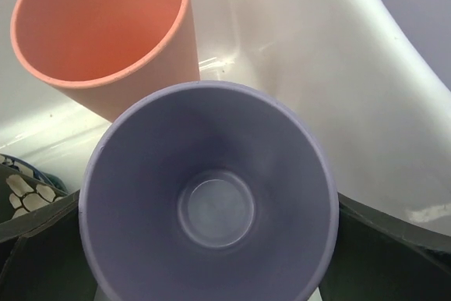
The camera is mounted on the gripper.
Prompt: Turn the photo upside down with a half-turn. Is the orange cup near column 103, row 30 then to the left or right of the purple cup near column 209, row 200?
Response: right

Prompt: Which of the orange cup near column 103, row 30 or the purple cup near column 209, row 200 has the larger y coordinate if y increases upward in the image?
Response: the orange cup

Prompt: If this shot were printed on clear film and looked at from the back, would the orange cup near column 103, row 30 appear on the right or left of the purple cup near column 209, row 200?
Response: right

